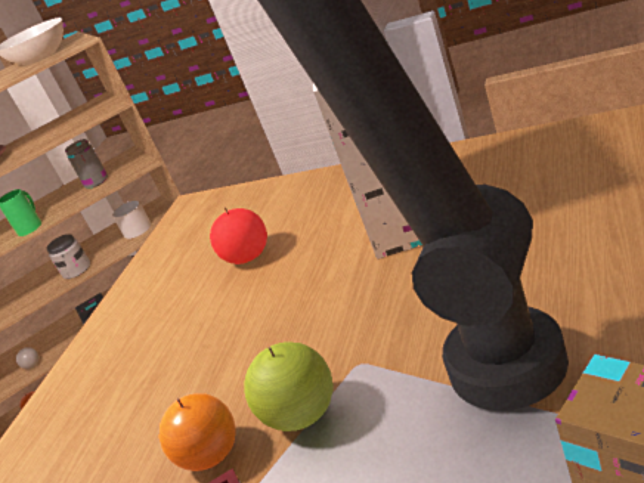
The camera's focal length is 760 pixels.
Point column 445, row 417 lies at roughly 636 millimeters from the camera.
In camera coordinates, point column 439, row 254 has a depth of 554 millimeters.
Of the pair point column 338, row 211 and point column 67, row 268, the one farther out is point column 67, row 268.
